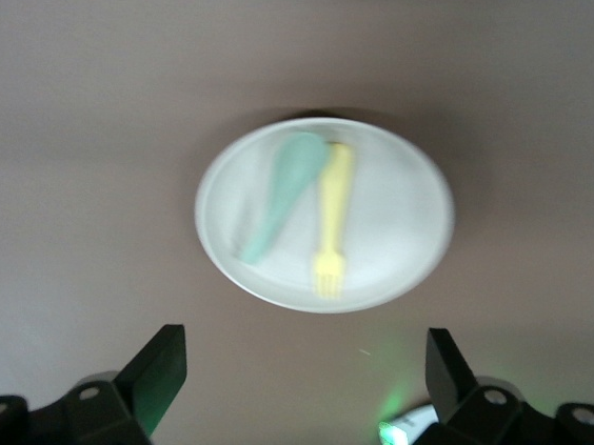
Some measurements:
<question>Distance between end-effector fingertips and the fork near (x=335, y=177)?</question>
<answer>about 0.174 m</answer>
<question>Distance between end-effector fingertips and the plate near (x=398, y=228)?</question>
<answer>about 0.205 m</answer>
